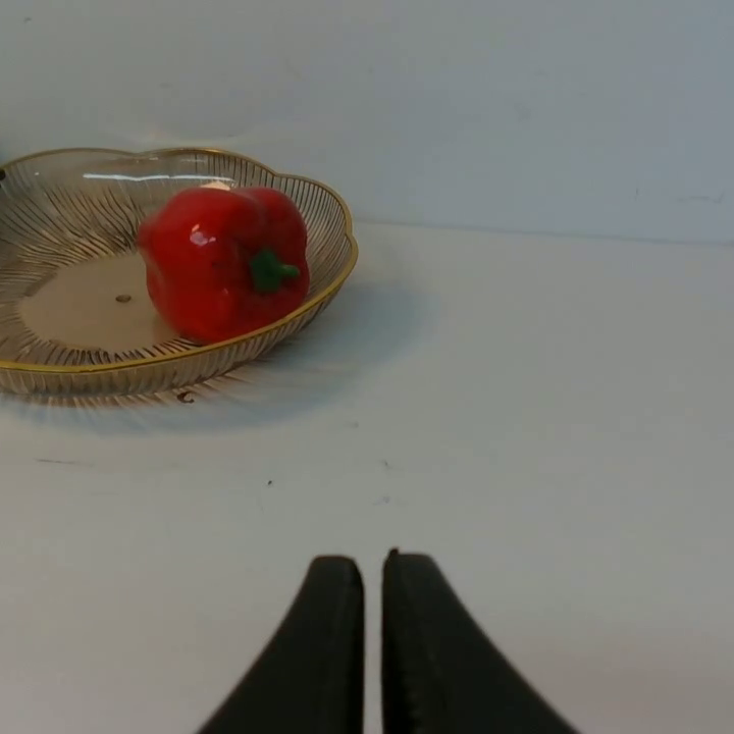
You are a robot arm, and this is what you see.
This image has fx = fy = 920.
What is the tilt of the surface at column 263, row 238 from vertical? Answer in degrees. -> 28
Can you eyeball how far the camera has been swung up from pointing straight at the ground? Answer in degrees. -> 56
